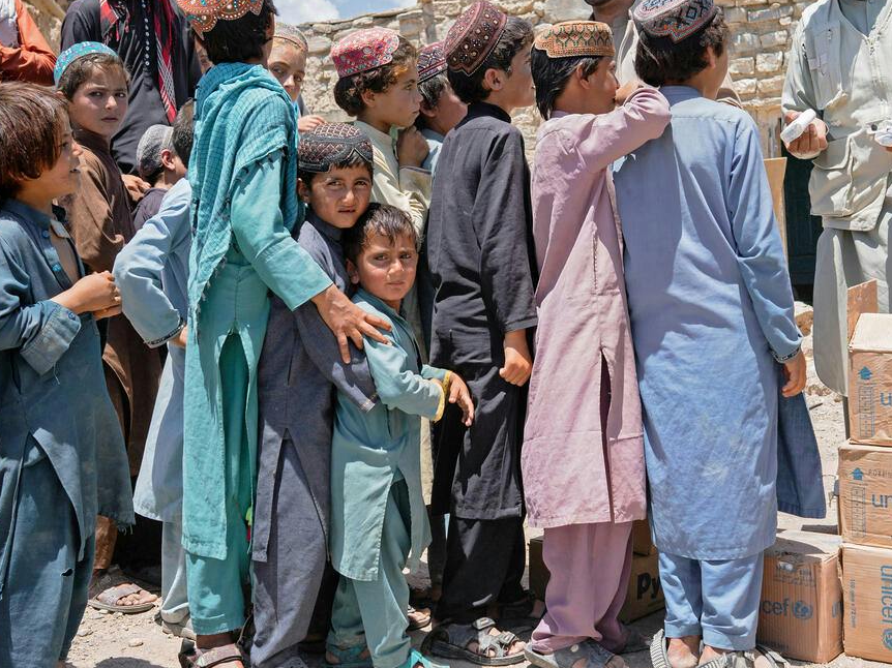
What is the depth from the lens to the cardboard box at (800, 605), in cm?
294.5
